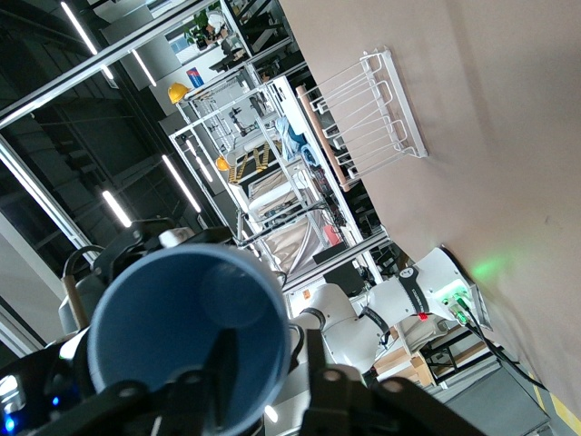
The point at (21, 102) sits 123.2 centimeters from the camera.
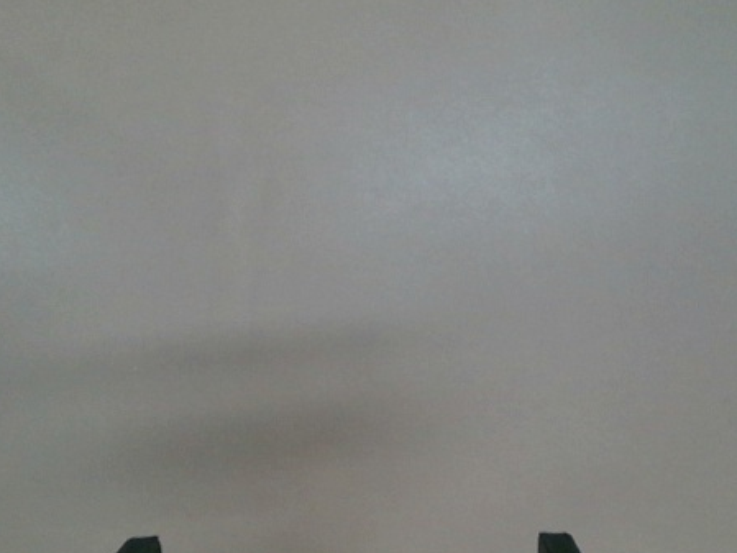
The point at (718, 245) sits 63.2 centimeters from the camera.
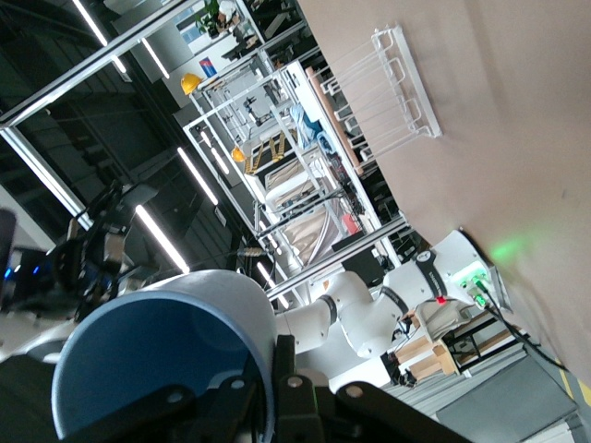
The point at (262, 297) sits 17.5 centimeters from the camera.
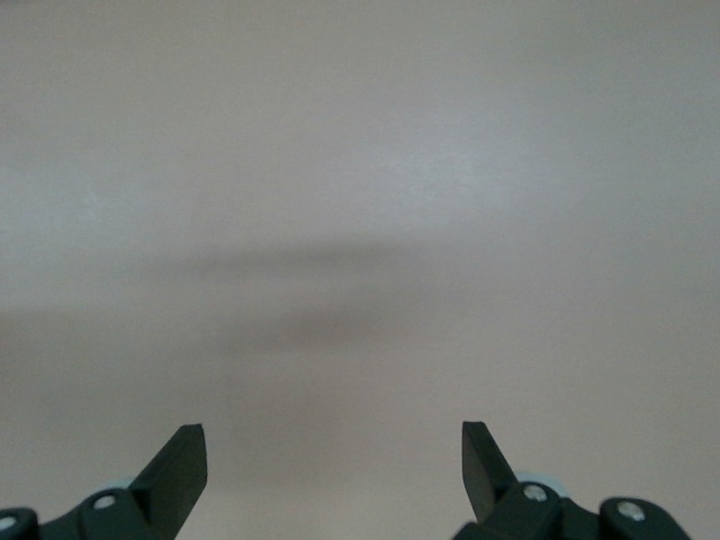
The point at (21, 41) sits 55.2 centimeters from the camera.
